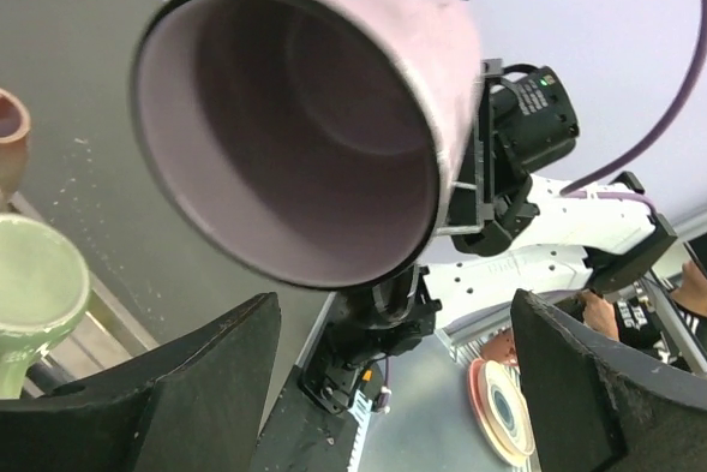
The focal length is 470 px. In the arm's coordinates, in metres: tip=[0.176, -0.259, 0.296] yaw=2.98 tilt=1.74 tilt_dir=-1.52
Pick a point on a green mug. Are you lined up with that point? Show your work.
Green mug: pixel (43, 270)
Going straight down, the gripper lands: below the image
Gap right in the image ≈ -0.077 m
Gap up in the image ≈ 0.090 m
Image right, in the arm's axes = (cos(yaw), sin(yaw)) = (cos(2.98), sin(2.98)) = (-0.987, 0.161)
Image up, in the arm's axes = (-sin(yaw), cos(yaw)) = (-0.161, -0.987)
Move = gap right × image right + gap up × image up = -0.077 × (-0.987, 0.161) + 0.090 × (-0.161, -0.987) = (0.062, -0.101) m
Target = tip + move = (0.176, -0.259) + (0.062, -0.101) = (0.238, -0.360) m
Length of the move = √(0.062² + (-0.101)²) = 0.119 m
Lined up (within 0.02 m)? 0.119 ≥ 0.02, so no
